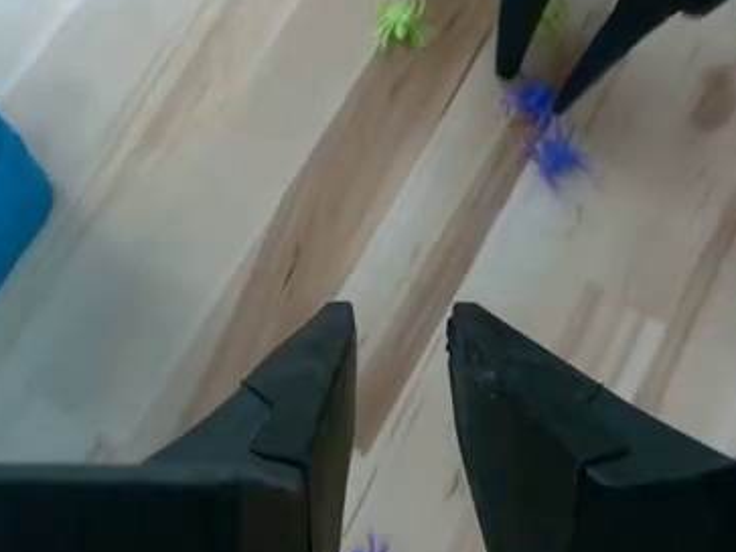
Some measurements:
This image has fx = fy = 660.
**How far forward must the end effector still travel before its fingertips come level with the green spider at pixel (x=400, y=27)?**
About 23.2 cm

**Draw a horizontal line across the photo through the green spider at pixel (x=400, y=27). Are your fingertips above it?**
No

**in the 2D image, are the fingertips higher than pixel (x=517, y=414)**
Yes

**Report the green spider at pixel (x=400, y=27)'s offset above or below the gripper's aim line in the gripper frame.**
Up: 3.6 cm

